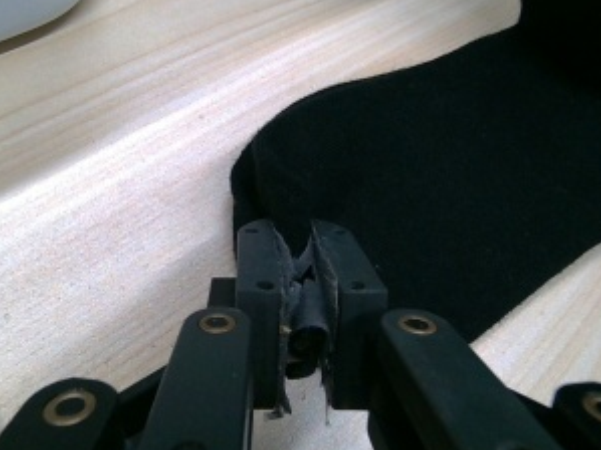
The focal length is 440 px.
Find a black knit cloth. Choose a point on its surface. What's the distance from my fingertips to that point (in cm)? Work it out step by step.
Where the fingertips would meet: pixel (290, 264), depth ≈ 11.4 cm
Black knit cloth: pixel (485, 157), depth ≈ 14.1 cm
Forward = object depth - fingertip depth = 14.1 - 11.4 = 2.7 cm
Right of the fingertips ≈ 6.6 cm
Down from the fingertips ≈ -3.3 cm
Straight-line distance = √(forward² + right² + down²) = √(2.7² + 6.6² + (-3.3)²) = 7.9 cm
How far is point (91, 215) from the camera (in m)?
0.12
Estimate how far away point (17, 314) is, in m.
0.10
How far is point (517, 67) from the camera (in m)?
0.17
